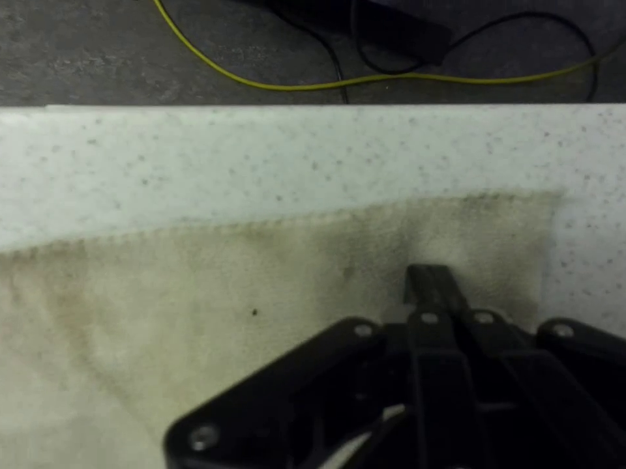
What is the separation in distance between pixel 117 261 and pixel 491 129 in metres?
0.140

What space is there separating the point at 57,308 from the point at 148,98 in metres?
0.998

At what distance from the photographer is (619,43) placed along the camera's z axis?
100.1 cm

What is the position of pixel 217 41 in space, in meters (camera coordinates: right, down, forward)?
(-0.205, -0.417, 1.045)

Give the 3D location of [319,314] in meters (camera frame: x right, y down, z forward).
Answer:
(0.003, 0.029, 0.172)

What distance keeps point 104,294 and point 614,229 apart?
0.613 ft

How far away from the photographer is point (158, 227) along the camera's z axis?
171 mm

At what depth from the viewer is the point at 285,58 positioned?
1047mm

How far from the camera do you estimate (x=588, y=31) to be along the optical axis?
995mm

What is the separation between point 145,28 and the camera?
105.6cm

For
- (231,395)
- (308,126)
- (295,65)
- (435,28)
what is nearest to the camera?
(231,395)

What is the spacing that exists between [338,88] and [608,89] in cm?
59.2

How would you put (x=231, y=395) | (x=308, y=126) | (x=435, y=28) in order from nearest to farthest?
(x=231, y=395)
(x=308, y=126)
(x=435, y=28)

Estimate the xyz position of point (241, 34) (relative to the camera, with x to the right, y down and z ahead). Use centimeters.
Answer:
(-15.3, -43.1, 104.1)

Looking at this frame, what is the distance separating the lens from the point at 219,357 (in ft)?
0.573

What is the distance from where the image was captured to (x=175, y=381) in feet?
0.579

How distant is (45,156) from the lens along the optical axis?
16.7cm

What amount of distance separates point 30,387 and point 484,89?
1.032 metres

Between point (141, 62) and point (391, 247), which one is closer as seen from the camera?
point (391, 247)

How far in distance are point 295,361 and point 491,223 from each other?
0.096 metres

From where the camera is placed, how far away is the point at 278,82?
1055 millimetres

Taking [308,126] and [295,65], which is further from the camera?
[295,65]

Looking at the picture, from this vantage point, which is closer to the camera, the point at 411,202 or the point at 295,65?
the point at 411,202
